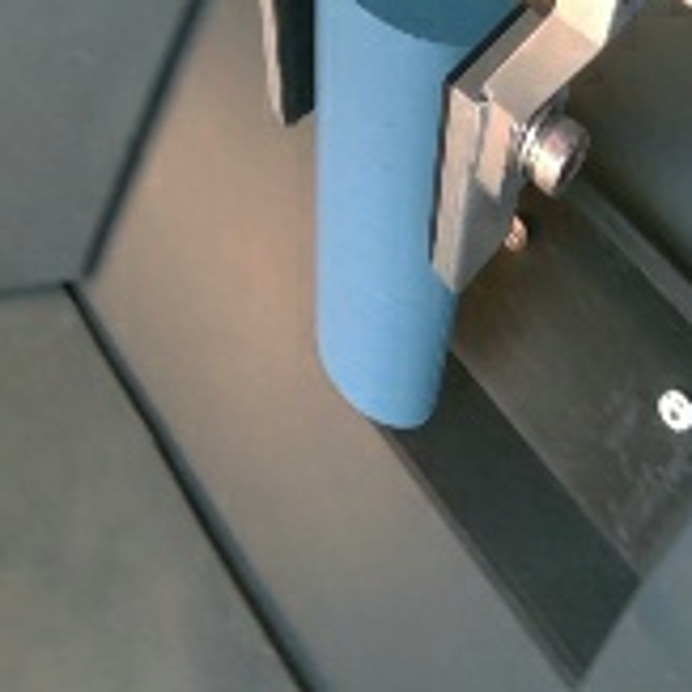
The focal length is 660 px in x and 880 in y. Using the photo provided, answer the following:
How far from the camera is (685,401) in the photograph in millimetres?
224

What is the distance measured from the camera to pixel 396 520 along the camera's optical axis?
11.89 inches

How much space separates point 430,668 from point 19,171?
0.292m

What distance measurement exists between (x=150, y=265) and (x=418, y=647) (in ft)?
0.681

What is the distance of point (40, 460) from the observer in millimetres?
367

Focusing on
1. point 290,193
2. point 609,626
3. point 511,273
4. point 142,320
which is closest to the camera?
point 609,626

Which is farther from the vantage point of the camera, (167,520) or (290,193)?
(167,520)

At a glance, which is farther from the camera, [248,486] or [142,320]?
[142,320]

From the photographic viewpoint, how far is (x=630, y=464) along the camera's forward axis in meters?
0.242

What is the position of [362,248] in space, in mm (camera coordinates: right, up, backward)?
(4, 16, -147)

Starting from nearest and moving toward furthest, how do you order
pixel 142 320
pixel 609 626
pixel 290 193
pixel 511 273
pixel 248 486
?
1. pixel 609 626
2. pixel 511 273
3. pixel 290 193
4. pixel 248 486
5. pixel 142 320

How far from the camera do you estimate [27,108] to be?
35.1 centimetres

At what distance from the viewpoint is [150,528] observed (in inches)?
13.97

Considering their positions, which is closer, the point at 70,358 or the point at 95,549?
the point at 95,549

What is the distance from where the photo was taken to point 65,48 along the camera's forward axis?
13.36 inches

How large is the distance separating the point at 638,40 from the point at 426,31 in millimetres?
159

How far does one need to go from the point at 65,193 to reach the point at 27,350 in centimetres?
7.5

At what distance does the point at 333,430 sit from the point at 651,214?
0.512 feet

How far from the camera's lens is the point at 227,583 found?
345mm

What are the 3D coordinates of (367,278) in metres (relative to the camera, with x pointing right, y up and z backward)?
(0.005, 0.012, -0.152)

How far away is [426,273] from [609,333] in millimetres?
122

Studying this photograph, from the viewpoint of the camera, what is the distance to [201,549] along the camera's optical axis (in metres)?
0.351

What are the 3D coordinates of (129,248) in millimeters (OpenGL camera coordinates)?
(-124, 42, -379)
